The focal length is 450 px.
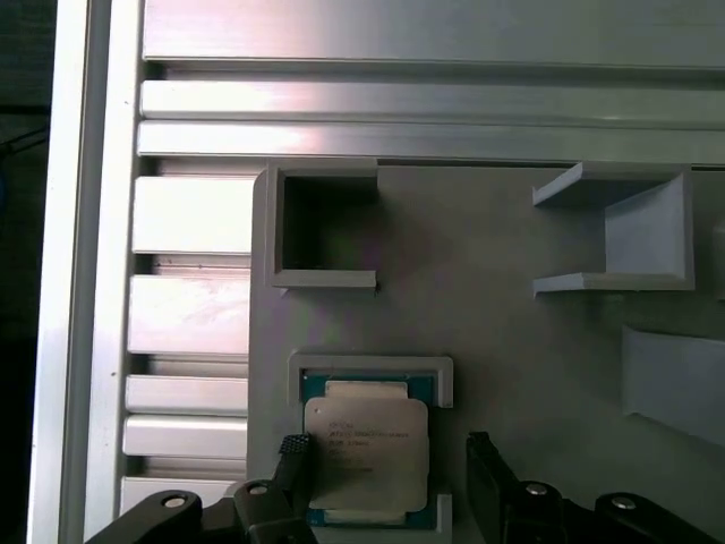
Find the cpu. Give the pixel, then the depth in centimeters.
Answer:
[366, 455], 15.3 centimeters

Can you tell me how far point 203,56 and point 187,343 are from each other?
0.12 meters

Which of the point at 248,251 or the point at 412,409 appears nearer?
the point at 412,409

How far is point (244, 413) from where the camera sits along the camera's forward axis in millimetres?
176

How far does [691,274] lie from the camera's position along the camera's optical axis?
130 millimetres

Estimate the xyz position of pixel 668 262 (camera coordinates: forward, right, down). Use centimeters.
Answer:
(13.5, 9.4, -0.4)

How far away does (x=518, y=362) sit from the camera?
168 millimetres

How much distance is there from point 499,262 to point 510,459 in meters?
0.07

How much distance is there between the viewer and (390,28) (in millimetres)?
183

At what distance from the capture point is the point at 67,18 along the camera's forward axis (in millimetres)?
185

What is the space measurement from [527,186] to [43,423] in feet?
0.69

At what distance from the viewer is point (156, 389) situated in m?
0.18

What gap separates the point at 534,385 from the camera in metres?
0.17

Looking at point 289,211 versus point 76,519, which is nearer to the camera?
point 289,211

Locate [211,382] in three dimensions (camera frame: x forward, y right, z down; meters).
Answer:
(0.177, -0.059, 0.042)

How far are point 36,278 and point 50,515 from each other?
107.4 cm

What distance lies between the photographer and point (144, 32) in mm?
185
